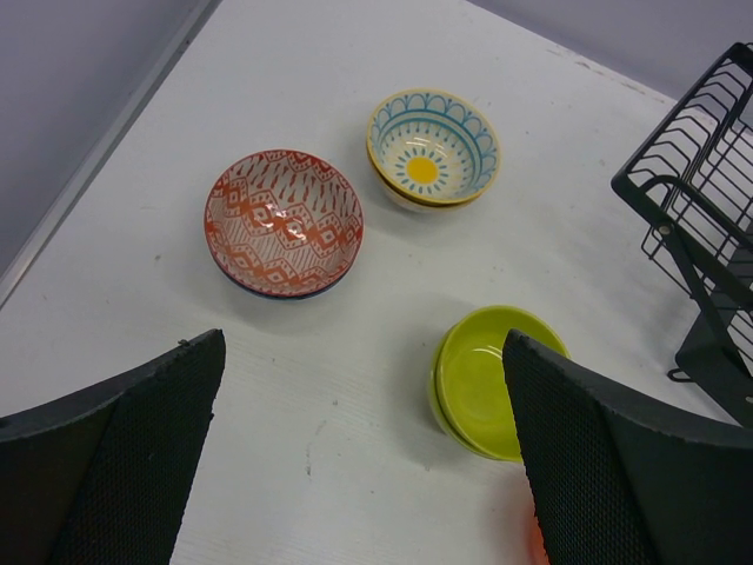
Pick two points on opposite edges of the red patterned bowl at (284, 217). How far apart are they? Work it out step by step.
Physical size ≈ 11.8 cm
Opposite edges: (205, 224), (362, 224)
Size in pixels = 362 - 205 = 157 px
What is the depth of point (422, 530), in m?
0.36
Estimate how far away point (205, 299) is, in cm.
38.4
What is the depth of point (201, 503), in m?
0.33
